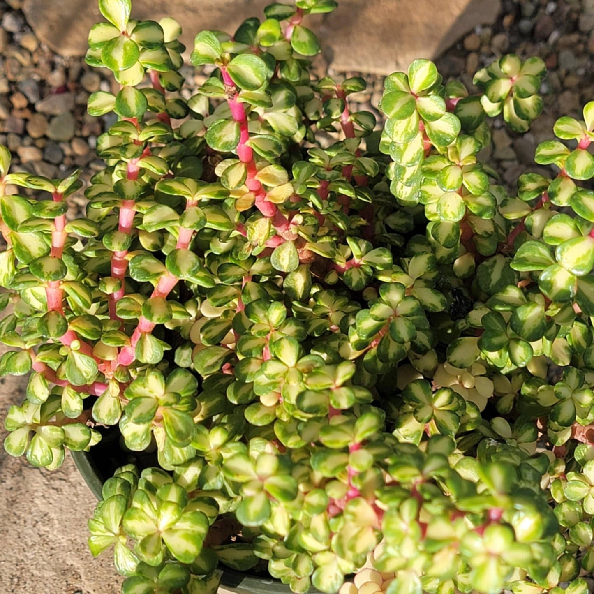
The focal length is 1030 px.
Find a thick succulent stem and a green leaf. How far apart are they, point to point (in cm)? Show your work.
Thick succulent stem: pixel (126, 229), depth ≈ 37.8 cm
Green leaf: pixel (532, 257), depth ≈ 34.2 cm
Difference across the image ≈ 14.0 cm
Depth difference = 37.8 − 34.2 = 3.6 cm
Total distance = √(difference across the image² + depth difference²) = √(14.0² + 3.6²) = 14.5 cm
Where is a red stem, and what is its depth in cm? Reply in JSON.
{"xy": [56, 284], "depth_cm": 35.3}
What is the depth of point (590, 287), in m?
0.343
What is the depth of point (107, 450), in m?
0.420
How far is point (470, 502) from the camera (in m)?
0.290
